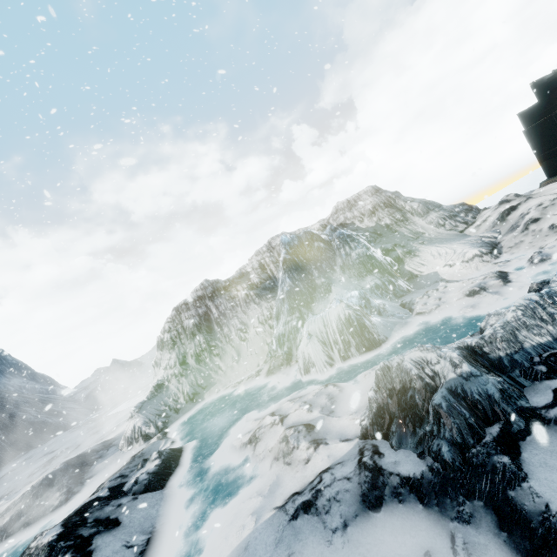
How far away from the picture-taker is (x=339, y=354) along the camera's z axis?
8555 millimetres

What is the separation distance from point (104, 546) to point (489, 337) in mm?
7532

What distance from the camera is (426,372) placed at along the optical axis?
13.5 ft

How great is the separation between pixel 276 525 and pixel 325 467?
1.07 m

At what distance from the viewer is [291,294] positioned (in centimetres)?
1348

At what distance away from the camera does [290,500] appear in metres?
4.25

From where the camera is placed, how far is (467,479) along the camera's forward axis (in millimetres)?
3061

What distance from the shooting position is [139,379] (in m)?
35.7

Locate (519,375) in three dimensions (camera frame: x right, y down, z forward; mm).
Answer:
(3098, 1249, 3586)

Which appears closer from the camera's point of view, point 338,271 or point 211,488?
point 211,488

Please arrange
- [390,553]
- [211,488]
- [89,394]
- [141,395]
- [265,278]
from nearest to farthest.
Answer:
[390,553], [211,488], [265,278], [141,395], [89,394]

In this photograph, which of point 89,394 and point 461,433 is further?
point 89,394

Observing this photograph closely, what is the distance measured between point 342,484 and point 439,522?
4.19 feet

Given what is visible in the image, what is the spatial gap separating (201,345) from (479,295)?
1246 centimetres

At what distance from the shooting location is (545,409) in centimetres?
312

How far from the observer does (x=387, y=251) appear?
45.4ft

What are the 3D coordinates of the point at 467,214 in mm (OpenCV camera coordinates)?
(10349, -3497, 15227)

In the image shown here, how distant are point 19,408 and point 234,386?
27122 millimetres

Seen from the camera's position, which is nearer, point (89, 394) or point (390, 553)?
point (390, 553)

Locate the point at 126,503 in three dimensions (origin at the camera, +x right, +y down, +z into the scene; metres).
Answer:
(-3.44, 5.09, 6.30)

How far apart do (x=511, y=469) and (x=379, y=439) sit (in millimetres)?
1848

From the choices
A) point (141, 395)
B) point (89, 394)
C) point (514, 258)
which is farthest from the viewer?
point (89, 394)

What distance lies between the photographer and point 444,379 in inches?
153
